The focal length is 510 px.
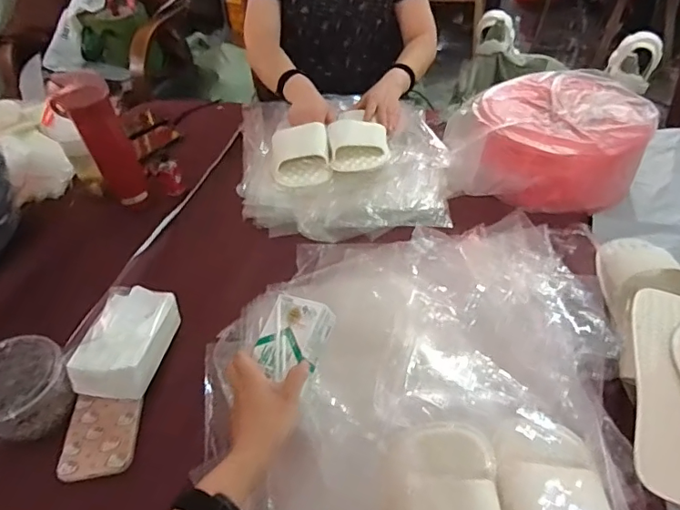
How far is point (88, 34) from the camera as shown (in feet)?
5.478

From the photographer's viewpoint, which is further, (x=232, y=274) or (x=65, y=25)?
(x=65, y=25)

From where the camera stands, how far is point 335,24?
1.129 meters

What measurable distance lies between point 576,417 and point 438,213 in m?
0.386

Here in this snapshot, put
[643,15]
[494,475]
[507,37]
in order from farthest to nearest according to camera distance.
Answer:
[643,15] > [507,37] > [494,475]

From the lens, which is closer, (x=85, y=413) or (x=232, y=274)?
(x=85, y=413)

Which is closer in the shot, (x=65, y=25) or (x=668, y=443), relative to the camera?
(x=668, y=443)

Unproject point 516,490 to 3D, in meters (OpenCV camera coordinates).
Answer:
(0.163, 0.217, 0.461)

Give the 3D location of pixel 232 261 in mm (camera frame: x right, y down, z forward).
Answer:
(-167, 11, 802)

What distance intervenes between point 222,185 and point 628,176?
677mm

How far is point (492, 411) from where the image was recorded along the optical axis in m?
0.519

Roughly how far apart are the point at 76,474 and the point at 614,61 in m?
1.285

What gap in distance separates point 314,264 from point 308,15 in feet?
2.100

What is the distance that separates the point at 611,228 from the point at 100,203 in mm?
860

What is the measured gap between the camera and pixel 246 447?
48.3 centimetres

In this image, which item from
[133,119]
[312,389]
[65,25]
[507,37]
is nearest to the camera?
[312,389]

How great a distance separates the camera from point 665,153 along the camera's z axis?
87.1 centimetres

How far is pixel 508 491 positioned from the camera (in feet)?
1.565

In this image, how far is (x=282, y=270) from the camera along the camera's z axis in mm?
781

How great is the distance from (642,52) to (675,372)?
872mm

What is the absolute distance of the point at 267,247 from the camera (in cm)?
81.1

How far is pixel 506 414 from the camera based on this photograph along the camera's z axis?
0.513m

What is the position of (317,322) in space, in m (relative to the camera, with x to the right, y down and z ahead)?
(-0.025, 0.076, 0.571)
